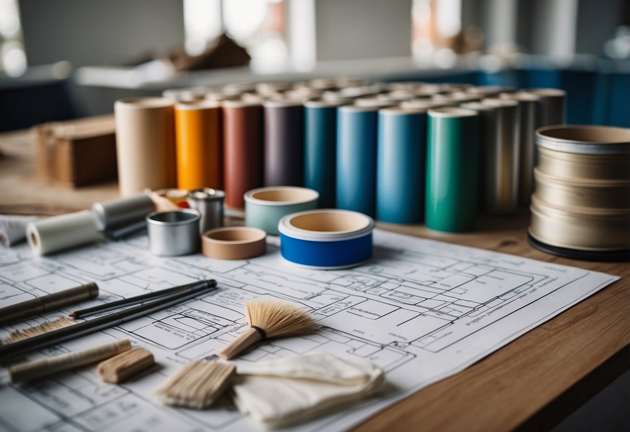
The pencil at pixel column 130, row 301 and the wide brush at pixel column 269, row 324 sit about 16 centimetres from each other.
Between the wide brush at pixel column 269, row 324 and the surface at column 348, row 161, the nearer to the camera turns out to be the wide brush at pixel column 269, row 324.
The pencil at pixel column 130, row 301 is at a depth of 94 centimetres.
From the surface at column 624, row 231 to the surface at column 26, row 310 it is 64 centimetres.
The distance from the camera to the surface at column 385, row 141 comes out to 117 centimetres.
Measured from the camera, the surface at column 624, row 231 is 104 centimetres away.
